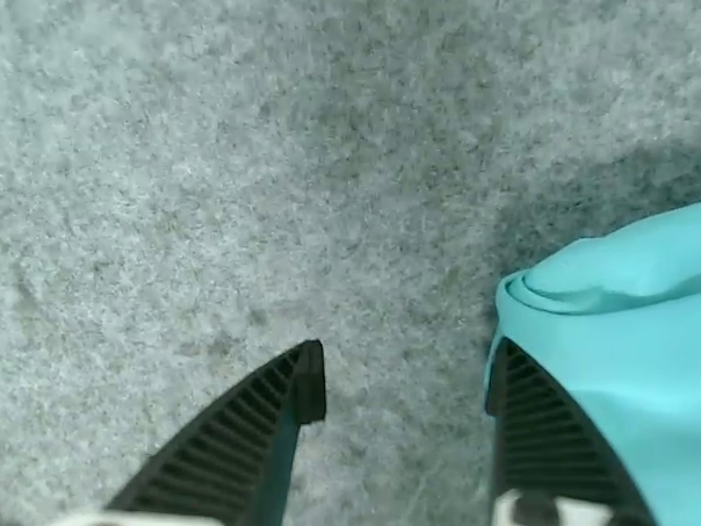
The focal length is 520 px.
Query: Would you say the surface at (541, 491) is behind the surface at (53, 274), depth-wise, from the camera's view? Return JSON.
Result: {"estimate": false}
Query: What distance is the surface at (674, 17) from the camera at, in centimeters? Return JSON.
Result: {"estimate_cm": 16.6}
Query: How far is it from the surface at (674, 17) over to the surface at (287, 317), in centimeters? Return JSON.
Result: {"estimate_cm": 16.0}
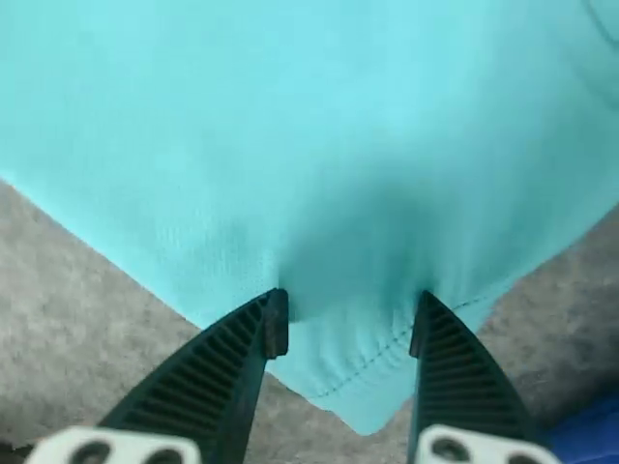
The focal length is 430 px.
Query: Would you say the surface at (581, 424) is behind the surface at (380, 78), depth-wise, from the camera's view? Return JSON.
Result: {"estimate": true}
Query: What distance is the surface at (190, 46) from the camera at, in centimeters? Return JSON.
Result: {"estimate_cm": 11.6}
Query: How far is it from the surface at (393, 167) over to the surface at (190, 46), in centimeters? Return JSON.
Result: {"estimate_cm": 6.4}
